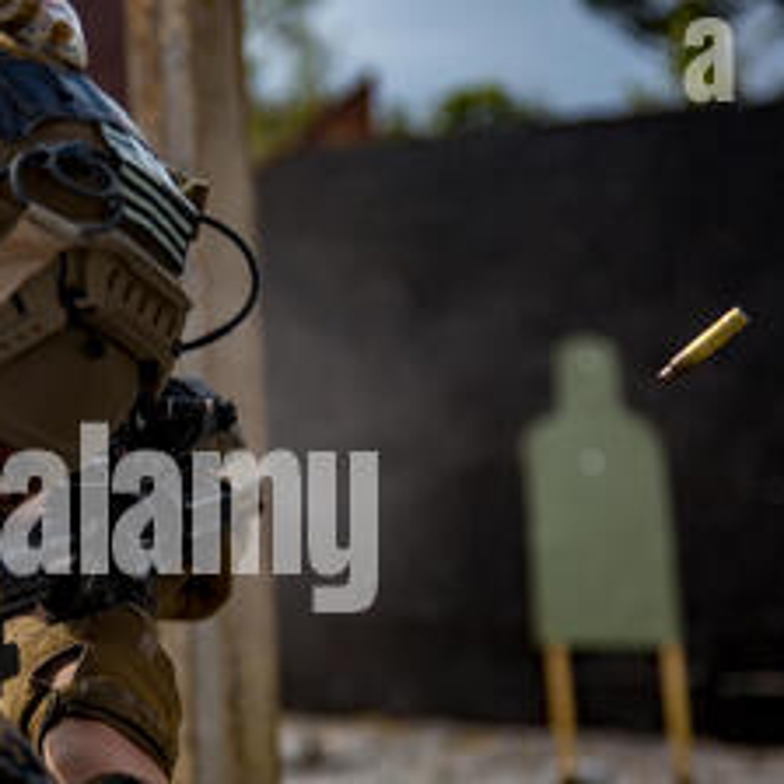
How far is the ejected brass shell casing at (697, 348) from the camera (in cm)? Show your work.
Edge pixels: (660, 381), (746, 311)
Actual size ≈ 10.1 cm
Apparent size = √((746 - 660)² + (381 - 311)²) = 111 px
Focal length ≈ 1480 px
Depth = focal length · actual size / apparent size = 1480 · 10.1 / 111 = 134.7 cm
